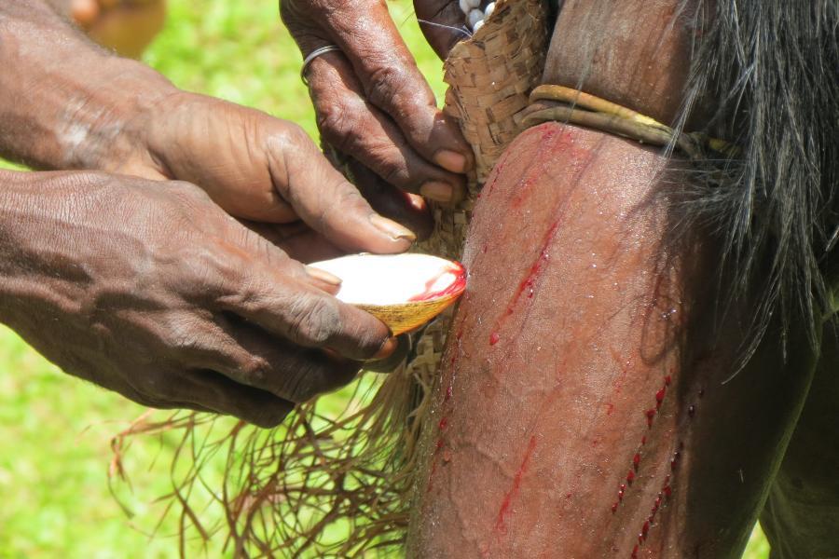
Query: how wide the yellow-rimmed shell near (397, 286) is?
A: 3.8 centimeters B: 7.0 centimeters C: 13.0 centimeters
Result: A
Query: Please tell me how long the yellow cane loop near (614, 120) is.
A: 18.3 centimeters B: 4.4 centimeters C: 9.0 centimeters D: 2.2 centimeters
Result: C
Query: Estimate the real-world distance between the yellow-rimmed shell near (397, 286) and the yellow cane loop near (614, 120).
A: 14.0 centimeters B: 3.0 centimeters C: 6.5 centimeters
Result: A
